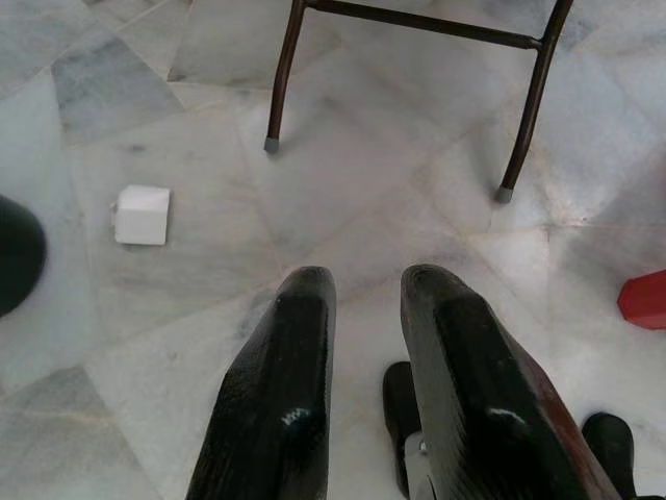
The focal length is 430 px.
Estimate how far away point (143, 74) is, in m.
0.826
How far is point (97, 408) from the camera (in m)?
0.683
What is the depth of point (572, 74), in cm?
77.4
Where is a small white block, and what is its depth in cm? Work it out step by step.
Pixel: (141, 215)
Edge pixels: (138, 244), (144, 185)
Span in the image = sqrt((144 - 138)**2 + (244 - 185)**2) = 59 px
Real span ~ 10.6 cm
Distance = focal length * real span / span in the image = 430 * 10.6 / 59 = 77.3 cm
